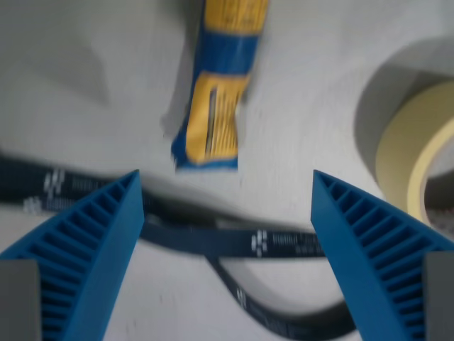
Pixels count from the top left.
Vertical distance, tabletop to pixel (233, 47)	1.3 inches
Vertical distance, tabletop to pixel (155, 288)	0.0 inches
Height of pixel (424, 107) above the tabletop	0.8 inches
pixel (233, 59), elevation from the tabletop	1.3 inches
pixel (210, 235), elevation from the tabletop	0.6 inches
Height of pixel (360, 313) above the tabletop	6.5 inches
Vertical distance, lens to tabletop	10.1 inches
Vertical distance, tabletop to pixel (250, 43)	1.2 inches
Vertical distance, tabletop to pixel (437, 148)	2.0 inches
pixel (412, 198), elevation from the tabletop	1.9 inches
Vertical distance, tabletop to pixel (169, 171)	0.0 inches
